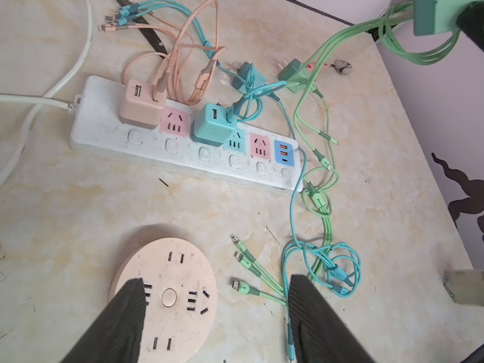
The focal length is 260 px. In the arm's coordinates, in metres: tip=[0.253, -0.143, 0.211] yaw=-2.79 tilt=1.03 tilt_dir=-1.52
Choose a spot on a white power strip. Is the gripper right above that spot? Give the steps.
White power strip: pixel (102, 130)
Where the gripper would land: (121, 295)
Gap right in the picture ~ -0.046 m
Gap up in the picture ~ 0.142 m
Picture right, in the arm's axes = (cos(yaw), sin(yaw)) = (cos(-2.79), sin(-2.79)) = (-0.939, -0.344)
Picture up, in the arm's axes = (-sin(yaw), cos(yaw)) = (0.344, -0.939)
Move = gap right * picture right + gap up * picture up = -0.046 * (-0.939, -0.344) + 0.142 * (0.344, -0.939) = (0.092, -0.118) m
Target = tip + move = (0.253, -0.143) + (0.092, -0.118) = (0.345, -0.261) m
Length of the move = sqrt(0.092**2 + (-0.118)**2) = 0.150 m
Lined up (within 0.02 m)? 0.150 >= 0.02, so no
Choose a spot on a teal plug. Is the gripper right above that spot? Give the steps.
Teal plug: pixel (211, 123)
Where the gripper would land: (121, 295)
Gap right in the picture ~ 0.059 m
Gap up in the picture ~ 0.153 m
Picture right, in the arm's axes = (cos(yaw), sin(yaw)) = (cos(-2.79), sin(-2.79)) = (-0.939, -0.344)
Picture up, in the arm's axes = (-sin(yaw), cos(yaw)) = (0.344, -0.939)
Move = gap right * picture right + gap up * picture up = 0.059 * (-0.939, -0.344) + 0.153 * (0.344, -0.939) = (-0.003, -0.164) m
Target = tip + move = (0.253, -0.143) + (-0.003, -0.164) = (0.250, -0.307) m
Length of the move = sqrt((-0.003)**2 + (-0.164)**2) = 0.164 m
Lined up (within 0.02 m)? 0.164 >= 0.02, so no
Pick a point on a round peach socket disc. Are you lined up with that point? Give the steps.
Round peach socket disc: pixel (166, 301)
Where the gripper would land: (121, 295)
Gap right in the picture ~ 0.037 m
Gap up in the picture ~ -0.005 m
Picture right, in the arm's axes = (cos(yaw), sin(yaw)) = (cos(-2.79), sin(-2.79)) = (-0.939, -0.344)
Picture up, in the arm's axes = (-sin(yaw), cos(yaw)) = (0.344, -0.939)
Move = gap right * picture right + gap up * picture up = 0.037 * (-0.939, -0.344) + (-0.005) * (0.344, -0.939) = (-0.036, -0.008) m
Target = tip + move = (0.253, -0.143) + (-0.036, -0.008) = (0.217, -0.151) m
Length of the move = sqrt((-0.036)**2 + (-0.008)**2) = 0.037 m
Lined up (within 0.02 m)? 0.037 >= 0.02, so no
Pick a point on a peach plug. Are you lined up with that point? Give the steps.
Peach plug: pixel (138, 103)
Where the gripper would land: (121, 295)
Gap right in the picture ~ -0.021 m (as if seen from straight overhead; perspective puts the point's pixel right of the landing spot)
Gap up in the picture ~ 0.152 m
Picture right, in the arm's axes = (cos(yaw), sin(yaw)) = (cos(-2.79), sin(-2.79)) = (-0.939, -0.344)
Picture up, in the arm's axes = (-sin(yaw), cos(yaw)) = (0.344, -0.939)
Move = gap right * picture right + gap up * picture up = -0.021 * (-0.939, -0.344) + 0.152 * (0.344, -0.939) = (0.072, -0.136) m
Target = tip + move = (0.253, -0.143) + (0.072, -0.136) = (0.325, -0.279) m
Length of the move = sqrt(0.072**2 + (-0.136)**2) = 0.154 m
Lined up (within 0.02 m)? 0.154 >= 0.02, so no
